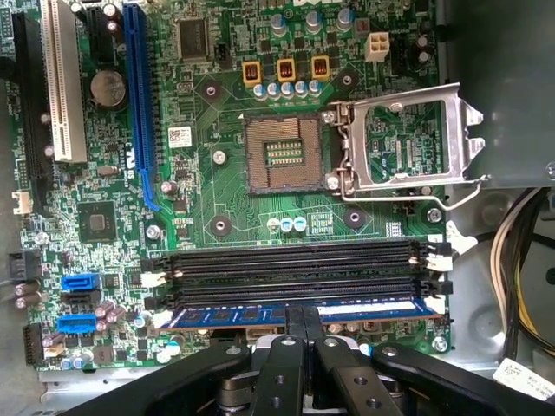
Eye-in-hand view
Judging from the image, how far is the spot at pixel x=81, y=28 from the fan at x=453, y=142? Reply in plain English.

I can't answer that: there isn't a fan in the photo.

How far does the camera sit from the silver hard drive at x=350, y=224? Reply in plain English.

I don't see a silver hard drive.

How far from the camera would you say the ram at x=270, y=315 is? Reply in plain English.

Relative to the camera, the ram at x=270, y=315 sits at a depth of 18.1 centimetres.

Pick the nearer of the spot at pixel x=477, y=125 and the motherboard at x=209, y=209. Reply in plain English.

Between the motherboard at x=209, y=209 and the spot at pixel x=477, y=125, the nearer to the camera turns out to be the spot at pixel x=477, y=125.

